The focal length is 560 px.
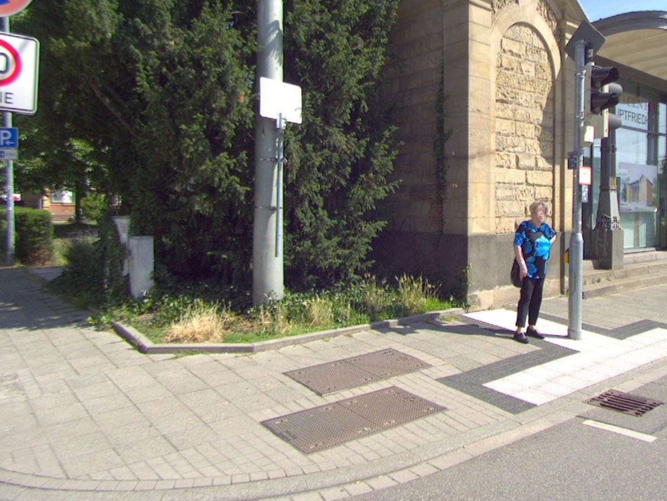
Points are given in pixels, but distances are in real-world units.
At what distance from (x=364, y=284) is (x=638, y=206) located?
7676mm

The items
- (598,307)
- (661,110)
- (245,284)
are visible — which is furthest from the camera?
(661,110)

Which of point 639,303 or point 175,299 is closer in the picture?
point 175,299

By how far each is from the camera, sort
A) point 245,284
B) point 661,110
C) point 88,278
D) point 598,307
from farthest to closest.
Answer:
point 661,110 > point 598,307 > point 245,284 > point 88,278

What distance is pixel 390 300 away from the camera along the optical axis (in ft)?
23.4

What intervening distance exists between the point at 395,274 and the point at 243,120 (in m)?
2.92

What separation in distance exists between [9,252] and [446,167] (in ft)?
31.0

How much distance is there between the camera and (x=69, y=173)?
7629mm

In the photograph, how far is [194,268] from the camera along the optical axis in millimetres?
6814

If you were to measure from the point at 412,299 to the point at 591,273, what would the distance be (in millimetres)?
3912

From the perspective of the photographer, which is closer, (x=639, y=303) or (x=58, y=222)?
(x=58, y=222)

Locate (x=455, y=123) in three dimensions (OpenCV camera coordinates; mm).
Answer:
(1624, -1622, 7252)

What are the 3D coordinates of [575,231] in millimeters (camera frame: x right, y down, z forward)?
(4505, -322, 10044)

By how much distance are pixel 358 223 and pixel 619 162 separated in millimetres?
6003

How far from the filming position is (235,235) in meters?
6.53

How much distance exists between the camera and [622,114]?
36.3 ft

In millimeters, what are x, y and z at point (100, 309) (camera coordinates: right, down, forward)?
(-2551, 617, 6589)

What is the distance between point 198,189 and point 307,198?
1.39 meters

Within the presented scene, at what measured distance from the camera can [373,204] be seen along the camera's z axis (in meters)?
8.33

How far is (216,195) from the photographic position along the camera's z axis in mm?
6383

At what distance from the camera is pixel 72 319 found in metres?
6.33

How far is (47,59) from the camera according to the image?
7.77 meters

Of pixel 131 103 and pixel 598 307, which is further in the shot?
pixel 598 307
